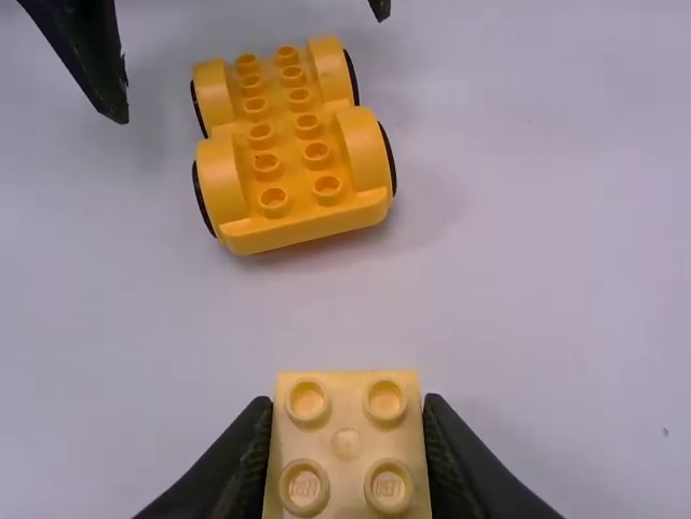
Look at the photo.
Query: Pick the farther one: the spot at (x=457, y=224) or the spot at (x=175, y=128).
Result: spot at (x=175, y=128)
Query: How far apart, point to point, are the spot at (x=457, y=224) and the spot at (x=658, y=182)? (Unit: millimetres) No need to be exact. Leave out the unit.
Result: 74
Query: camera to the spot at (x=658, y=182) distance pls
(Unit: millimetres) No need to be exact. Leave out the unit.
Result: 148
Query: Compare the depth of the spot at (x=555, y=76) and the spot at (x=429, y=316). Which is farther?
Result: spot at (x=555, y=76)
